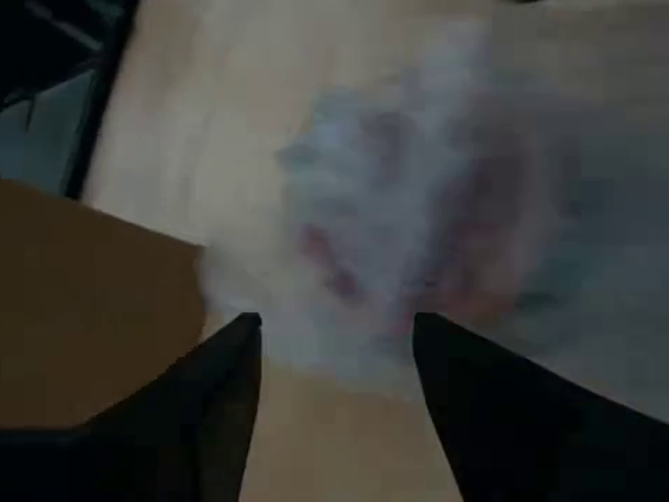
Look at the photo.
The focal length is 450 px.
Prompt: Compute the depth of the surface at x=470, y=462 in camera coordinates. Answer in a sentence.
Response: From the viewpoint of this photo, the surface at x=470, y=462 is 8.2 centimeters away.

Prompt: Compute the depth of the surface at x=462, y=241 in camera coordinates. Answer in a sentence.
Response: From the viewpoint of this photo, the surface at x=462, y=241 is 24.7 centimeters away.

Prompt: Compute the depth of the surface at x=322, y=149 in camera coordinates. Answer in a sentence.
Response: From the viewpoint of this photo, the surface at x=322, y=149 is 31.9 centimeters away.

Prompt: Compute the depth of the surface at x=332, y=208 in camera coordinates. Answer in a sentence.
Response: From the viewpoint of this photo, the surface at x=332, y=208 is 30.0 centimeters away.

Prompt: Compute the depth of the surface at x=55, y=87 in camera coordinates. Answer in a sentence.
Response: From the viewpoint of this photo, the surface at x=55, y=87 is 255.1 centimeters away.

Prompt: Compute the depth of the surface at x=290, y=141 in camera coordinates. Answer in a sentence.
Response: From the viewpoint of this photo, the surface at x=290, y=141 is 33.9 centimeters away.

